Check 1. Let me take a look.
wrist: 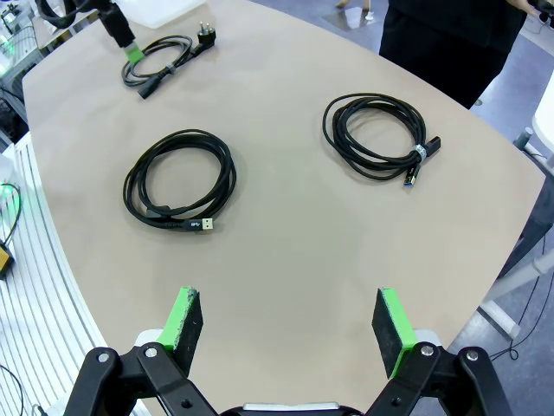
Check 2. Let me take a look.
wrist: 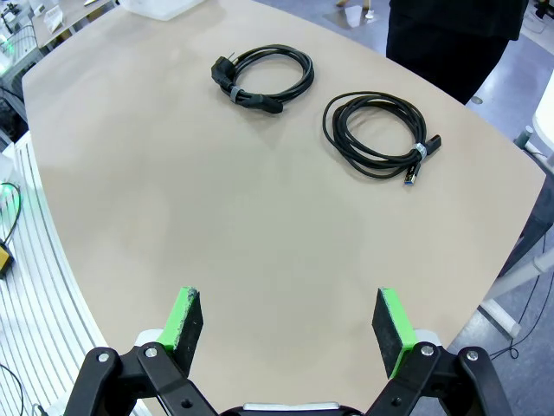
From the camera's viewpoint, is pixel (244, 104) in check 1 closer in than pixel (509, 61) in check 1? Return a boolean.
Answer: true
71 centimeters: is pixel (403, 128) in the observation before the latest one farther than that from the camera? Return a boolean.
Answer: false
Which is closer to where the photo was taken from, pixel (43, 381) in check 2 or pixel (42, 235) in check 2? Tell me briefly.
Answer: Closer: pixel (43, 381) in check 2
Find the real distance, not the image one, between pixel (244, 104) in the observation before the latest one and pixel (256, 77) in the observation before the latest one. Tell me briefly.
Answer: That's roughly 6.7 centimeters.
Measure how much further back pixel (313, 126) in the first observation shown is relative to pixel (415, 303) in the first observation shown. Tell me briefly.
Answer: By about 12.1 centimeters.
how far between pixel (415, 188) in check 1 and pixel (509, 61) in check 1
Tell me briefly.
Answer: roughly 236.0 centimeters
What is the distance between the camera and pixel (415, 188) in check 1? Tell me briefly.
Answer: About 36.2 centimeters.
